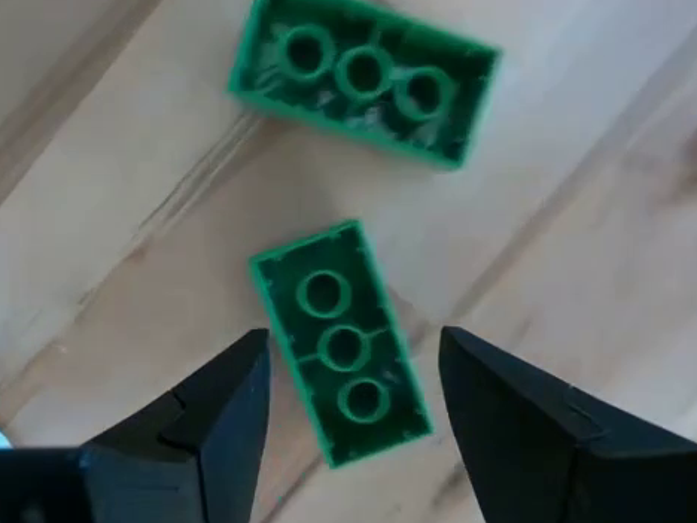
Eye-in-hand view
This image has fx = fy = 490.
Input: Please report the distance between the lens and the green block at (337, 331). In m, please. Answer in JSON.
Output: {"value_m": 0.130}
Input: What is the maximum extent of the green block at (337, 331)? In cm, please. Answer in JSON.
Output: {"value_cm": 6.3}
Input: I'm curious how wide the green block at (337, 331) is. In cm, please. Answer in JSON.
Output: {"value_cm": 3.1}
